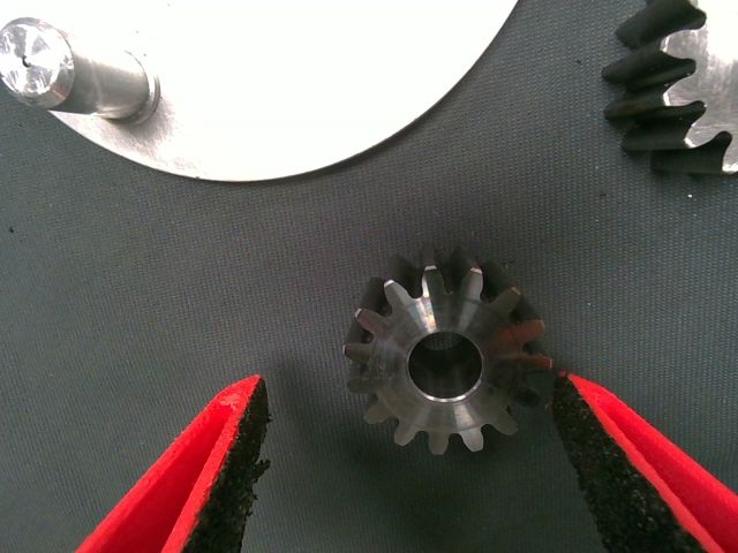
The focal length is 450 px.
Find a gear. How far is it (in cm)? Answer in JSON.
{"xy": [442, 351], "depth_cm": 9.9}
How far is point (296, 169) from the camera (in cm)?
10.8
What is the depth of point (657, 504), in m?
0.062
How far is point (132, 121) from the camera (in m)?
0.106
